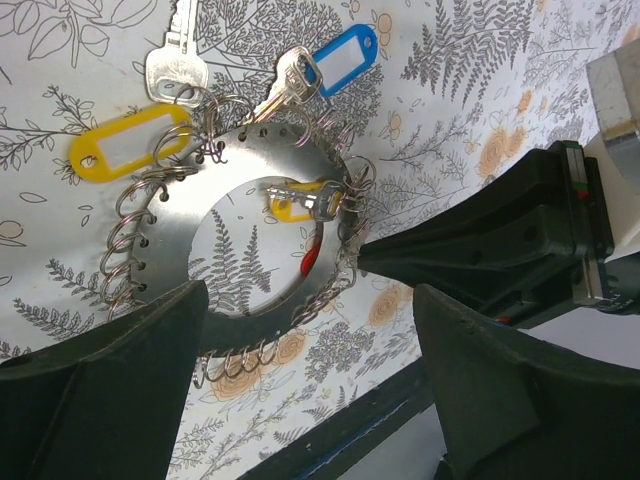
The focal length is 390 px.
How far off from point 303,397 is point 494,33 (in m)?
0.315

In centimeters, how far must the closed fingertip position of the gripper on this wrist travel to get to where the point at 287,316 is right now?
11.6

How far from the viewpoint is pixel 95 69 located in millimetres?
138

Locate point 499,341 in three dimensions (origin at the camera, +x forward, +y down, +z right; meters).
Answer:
(0.088, 0.022, 0.042)

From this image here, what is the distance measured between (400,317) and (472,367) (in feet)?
0.946

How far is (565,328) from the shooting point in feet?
2.478

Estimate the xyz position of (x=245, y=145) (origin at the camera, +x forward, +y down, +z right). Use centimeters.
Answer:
(19.0, -4.7, -3.2)

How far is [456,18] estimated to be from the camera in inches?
9.82

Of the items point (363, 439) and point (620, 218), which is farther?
point (363, 439)

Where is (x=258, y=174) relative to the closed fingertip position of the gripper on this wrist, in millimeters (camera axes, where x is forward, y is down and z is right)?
(52, -53, -26)

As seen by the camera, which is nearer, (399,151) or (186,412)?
(186,412)

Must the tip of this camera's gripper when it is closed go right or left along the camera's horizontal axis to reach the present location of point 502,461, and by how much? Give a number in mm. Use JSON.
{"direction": "right", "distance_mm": 41}

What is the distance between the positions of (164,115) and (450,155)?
231mm

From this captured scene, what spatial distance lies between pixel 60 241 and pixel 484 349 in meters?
0.156

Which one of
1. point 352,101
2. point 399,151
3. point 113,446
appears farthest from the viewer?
point 399,151

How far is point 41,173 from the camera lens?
14.0 centimetres

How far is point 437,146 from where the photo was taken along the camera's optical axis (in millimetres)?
296

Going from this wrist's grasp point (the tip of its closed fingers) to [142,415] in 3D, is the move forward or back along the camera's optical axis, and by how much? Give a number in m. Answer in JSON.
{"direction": "back", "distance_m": 0.054}

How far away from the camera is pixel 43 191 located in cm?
14.3

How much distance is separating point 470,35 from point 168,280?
0.826ft

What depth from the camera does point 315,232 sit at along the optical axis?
247 millimetres

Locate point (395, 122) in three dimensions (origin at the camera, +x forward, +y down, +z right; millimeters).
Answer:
(253, -78, 54)

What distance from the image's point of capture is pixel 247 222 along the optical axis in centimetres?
21.0

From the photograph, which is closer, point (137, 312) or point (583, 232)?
point (137, 312)

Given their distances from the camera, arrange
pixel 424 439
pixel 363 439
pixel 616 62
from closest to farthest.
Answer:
1. pixel 616 62
2. pixel 363 439
3. pixel 424 439

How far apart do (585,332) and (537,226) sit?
0.722 metres

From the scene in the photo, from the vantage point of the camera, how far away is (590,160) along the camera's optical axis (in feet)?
0.581
